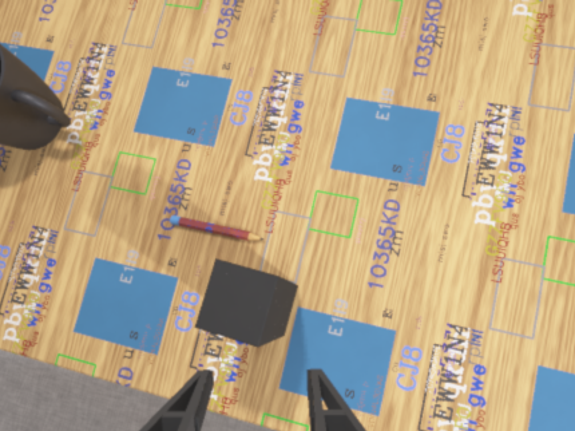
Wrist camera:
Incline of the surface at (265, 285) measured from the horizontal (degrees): 0
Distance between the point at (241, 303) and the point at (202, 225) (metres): 0.137
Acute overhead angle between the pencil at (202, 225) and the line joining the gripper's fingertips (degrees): 14
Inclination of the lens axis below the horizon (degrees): 75
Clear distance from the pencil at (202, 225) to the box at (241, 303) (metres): 0.028
